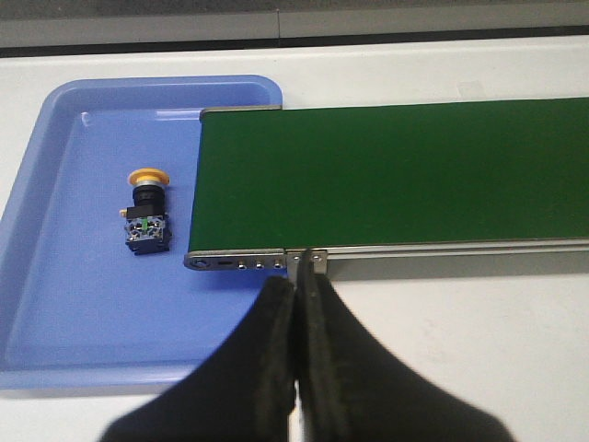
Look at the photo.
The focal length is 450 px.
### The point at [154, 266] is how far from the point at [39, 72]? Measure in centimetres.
about 32.5 centimetres

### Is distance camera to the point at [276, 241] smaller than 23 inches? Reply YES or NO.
YES

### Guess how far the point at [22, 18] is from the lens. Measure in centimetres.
about 54.3 centimetres

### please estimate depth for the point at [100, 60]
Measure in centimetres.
about 57.6 centimetres

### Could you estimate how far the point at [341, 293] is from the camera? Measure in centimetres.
about 40.3 centimetres

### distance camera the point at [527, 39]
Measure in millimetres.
about 584 millimetres

